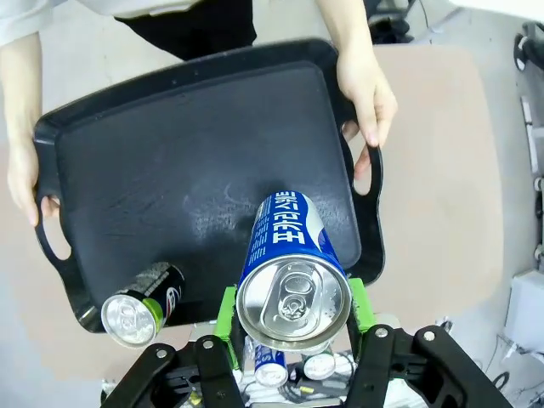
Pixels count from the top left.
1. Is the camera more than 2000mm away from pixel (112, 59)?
no
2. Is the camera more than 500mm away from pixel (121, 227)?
no
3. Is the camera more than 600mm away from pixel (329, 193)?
no
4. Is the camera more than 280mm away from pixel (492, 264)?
yes
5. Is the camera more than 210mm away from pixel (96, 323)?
yes
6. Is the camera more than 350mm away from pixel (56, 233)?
yes
